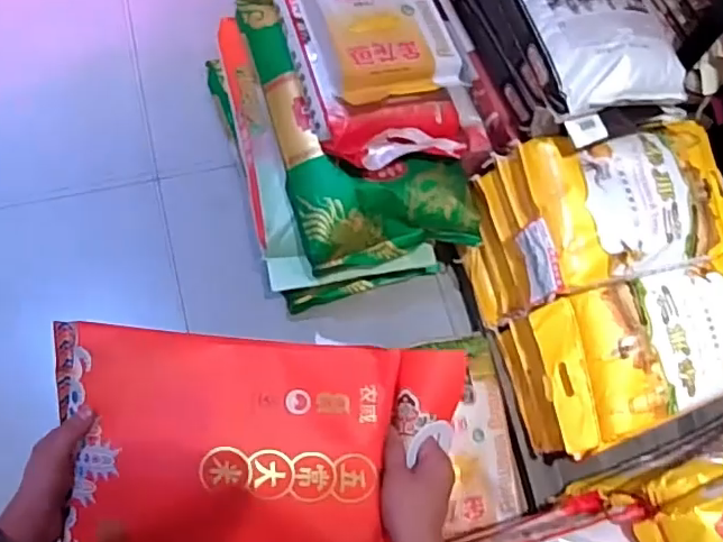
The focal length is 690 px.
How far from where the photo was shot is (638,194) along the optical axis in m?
1.199

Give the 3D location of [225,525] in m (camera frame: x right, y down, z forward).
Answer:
(-0.112, 0.225, 0.568)

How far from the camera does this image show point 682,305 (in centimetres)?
123.6

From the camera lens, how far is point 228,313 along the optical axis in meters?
1.504

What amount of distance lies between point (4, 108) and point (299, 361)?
129.6cm

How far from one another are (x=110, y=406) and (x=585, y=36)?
924 millimetres

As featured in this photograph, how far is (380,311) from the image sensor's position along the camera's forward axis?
160.6 centimetres

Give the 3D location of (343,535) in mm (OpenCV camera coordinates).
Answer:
(-10, 242, 600)

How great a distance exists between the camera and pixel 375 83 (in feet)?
3.854

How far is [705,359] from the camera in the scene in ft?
3.927

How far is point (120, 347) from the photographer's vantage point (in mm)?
589

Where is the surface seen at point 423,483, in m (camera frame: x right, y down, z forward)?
(0.060, 0.194, 0.609)

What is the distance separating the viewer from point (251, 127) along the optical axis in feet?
4.690

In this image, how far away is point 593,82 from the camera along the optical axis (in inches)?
42.16

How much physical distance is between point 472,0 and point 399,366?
3.007ft

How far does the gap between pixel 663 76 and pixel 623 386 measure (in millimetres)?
550
